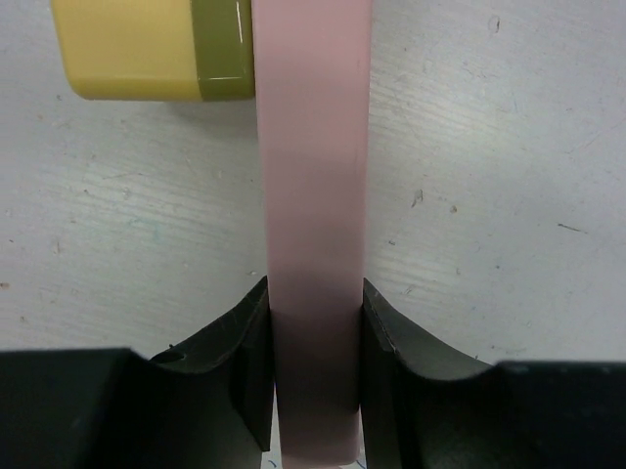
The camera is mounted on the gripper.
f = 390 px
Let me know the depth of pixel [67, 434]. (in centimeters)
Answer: 3.1
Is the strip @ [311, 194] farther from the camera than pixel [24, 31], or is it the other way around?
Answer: pixel [24, 31]
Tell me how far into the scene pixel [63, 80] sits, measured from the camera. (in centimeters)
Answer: 13.4
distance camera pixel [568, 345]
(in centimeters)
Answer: 16.8
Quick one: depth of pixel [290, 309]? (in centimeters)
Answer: 10.9
